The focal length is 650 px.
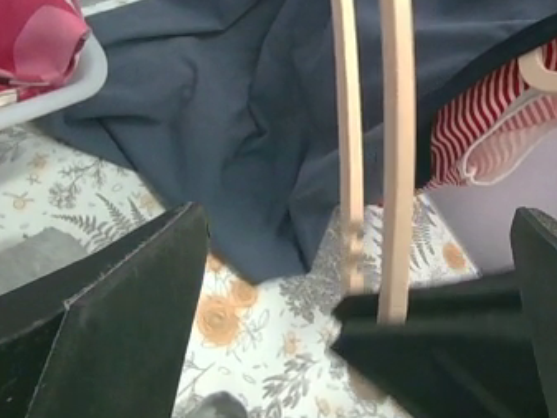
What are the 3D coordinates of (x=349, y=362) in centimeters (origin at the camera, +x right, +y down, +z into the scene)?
(2.5, 5.3, 23.1)

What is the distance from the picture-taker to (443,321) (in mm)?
226

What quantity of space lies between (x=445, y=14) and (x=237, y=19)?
261mm

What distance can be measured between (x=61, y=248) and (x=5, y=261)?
36mm

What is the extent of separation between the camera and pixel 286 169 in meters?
0.672

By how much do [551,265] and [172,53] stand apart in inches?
22.32

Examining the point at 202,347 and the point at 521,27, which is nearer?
the point at 521,27

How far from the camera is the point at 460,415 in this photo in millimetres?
228

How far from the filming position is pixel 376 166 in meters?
0.530

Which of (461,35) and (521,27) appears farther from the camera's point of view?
(461,35)

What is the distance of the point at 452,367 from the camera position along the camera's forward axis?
0.223m

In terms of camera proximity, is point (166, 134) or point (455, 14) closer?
point (455, 14)

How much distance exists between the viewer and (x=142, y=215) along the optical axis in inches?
23.38

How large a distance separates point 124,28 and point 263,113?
0.158 m

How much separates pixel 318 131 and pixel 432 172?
160mm

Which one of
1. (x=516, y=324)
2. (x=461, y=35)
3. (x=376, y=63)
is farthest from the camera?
(x=376, y=63)

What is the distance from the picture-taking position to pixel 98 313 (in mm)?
97

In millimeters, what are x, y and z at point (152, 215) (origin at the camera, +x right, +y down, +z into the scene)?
(-110, 4, 601)

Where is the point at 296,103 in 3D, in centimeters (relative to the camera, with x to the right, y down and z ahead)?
(2.0, -11.1, 67.8)

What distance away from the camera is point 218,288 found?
1.987 ft

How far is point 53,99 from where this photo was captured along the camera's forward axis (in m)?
0.465

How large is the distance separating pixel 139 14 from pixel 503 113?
38.2 cm

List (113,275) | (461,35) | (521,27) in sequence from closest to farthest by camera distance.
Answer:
(113,275), (521,27), (461,35)
